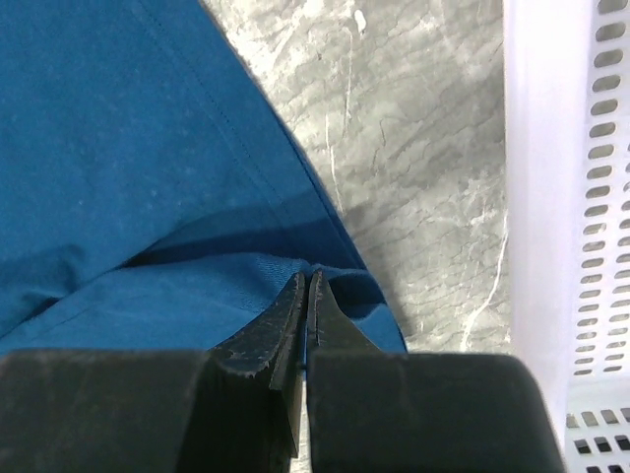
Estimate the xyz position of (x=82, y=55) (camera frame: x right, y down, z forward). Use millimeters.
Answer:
(-105, -78, 167)

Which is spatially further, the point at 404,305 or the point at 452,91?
the point at 404,305

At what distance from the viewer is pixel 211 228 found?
0.658 ft

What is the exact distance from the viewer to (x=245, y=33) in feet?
0.53

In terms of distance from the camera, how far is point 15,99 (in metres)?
0.18

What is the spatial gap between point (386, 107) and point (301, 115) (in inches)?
1.49

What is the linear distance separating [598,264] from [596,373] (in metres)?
0.08

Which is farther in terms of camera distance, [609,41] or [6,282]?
[6,282]

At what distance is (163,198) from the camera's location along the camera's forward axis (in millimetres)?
192

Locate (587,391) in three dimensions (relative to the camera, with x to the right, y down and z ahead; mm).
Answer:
(156, 93, 226)

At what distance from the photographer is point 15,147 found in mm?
188

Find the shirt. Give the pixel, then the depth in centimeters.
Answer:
(118, 148), 18.4 centimeters

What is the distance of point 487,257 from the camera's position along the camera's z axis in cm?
20.1

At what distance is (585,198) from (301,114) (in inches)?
5.36

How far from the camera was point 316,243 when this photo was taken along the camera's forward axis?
0.656ft

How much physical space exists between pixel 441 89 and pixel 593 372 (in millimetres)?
187

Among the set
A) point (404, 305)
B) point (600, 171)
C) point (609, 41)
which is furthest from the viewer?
point (404, 305)

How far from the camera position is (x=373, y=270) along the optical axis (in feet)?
0.69
